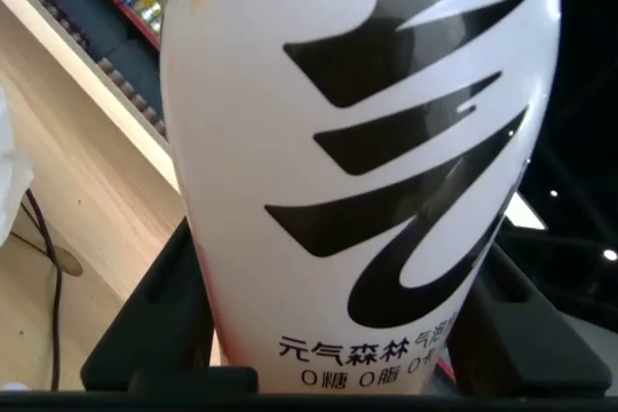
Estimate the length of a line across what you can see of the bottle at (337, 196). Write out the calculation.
Real size ≈ 5.6 cm
Edge pixels: (184, 196), (509, 196)
Size in the image = 509 - 184 = 325 px
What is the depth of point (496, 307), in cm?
7.7
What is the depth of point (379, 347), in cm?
7.2
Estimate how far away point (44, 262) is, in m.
0.383
